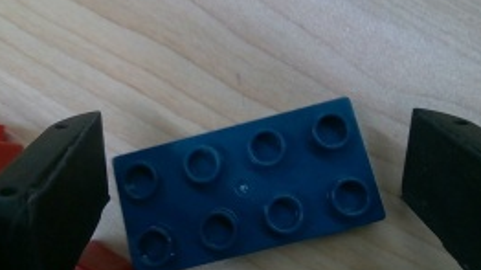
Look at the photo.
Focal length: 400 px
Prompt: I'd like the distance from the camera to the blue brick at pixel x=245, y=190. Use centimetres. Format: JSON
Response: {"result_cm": 9.8}

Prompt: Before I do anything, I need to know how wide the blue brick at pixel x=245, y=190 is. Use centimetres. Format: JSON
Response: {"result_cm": 3.0}

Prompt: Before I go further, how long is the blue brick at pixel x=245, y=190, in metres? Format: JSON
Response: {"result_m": 0.061}

